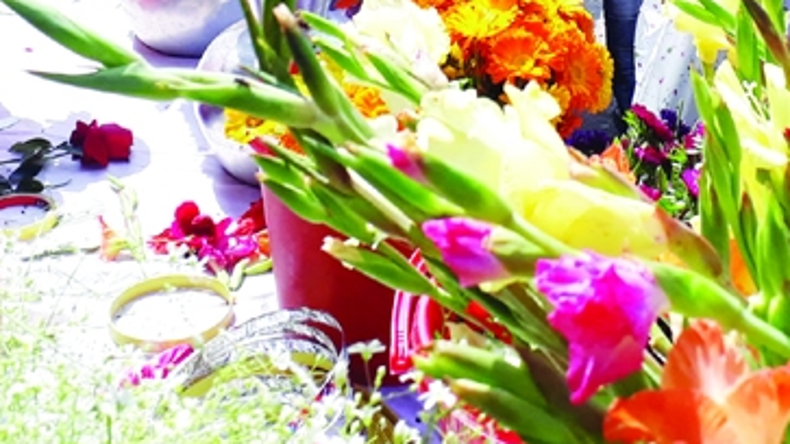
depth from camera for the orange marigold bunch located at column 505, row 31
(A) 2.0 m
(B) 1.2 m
A
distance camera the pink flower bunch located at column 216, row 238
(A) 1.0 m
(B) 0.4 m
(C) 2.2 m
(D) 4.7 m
C
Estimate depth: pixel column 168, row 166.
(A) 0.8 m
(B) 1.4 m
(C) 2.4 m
C
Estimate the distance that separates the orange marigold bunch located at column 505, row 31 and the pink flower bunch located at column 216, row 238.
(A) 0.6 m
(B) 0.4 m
B
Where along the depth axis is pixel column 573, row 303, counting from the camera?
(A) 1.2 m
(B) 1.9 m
A
